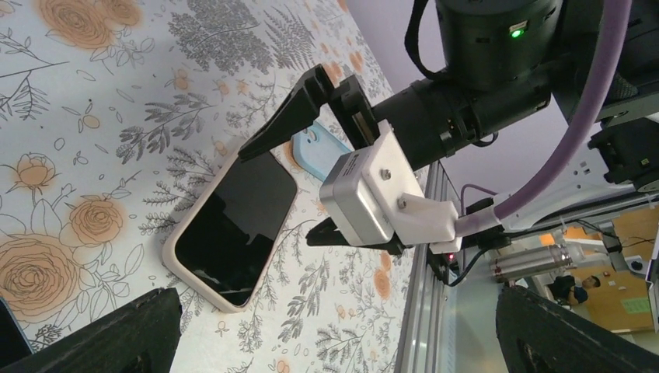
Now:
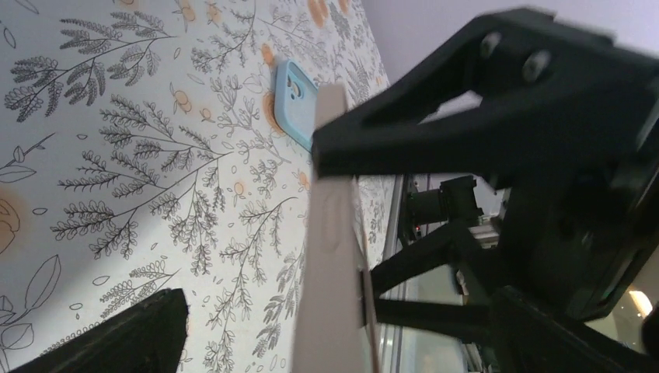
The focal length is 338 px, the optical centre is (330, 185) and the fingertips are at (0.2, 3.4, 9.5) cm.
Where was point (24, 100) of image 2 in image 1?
[125, 152]
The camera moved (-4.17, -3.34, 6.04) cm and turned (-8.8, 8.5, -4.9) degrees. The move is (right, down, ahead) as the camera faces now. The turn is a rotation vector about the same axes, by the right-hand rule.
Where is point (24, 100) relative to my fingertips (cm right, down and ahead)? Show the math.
Same point in image 1: (125, 152)
Lens distortion: small
With the camera's turn undone = (125, 152) rotated by (8.8, -8.5, 4.9) degrees = (47, 69)
Parallax in y = 69 - 100 = -31 px
Pixels from centre = 69 - 185 = -116 px
Depth = (focal length · move down - pixels from centre · move ahead) / parallax = (338 · (-3.34) - (-116) · 6.04) / (-31) = (-1128.92 - (-700.64)) / (-31) = -428.28 / (-31) = 13.8 cm
Right of the camera ≈ -12.7 cm
Down from the camera ≈ -3.5 cm
From the fingertips = (right, down, depth) - fingertips = (-12.7, -3.5, 13.8) - (0.2, 3.4, 9.5) = (-12.9, -6.9, 4.3) cm
Is that point where the fingertips would close? no
